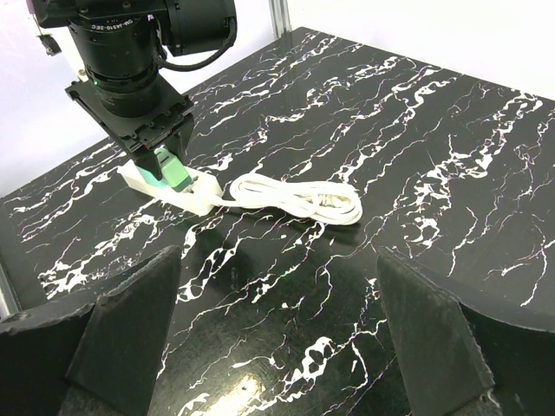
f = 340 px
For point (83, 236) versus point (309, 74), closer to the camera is point (83, 236).
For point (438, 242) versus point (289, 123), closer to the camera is point (438, 242).
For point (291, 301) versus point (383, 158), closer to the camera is point (291, 301).
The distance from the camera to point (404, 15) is 60.6 cm.
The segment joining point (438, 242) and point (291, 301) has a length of 17.9 cm.
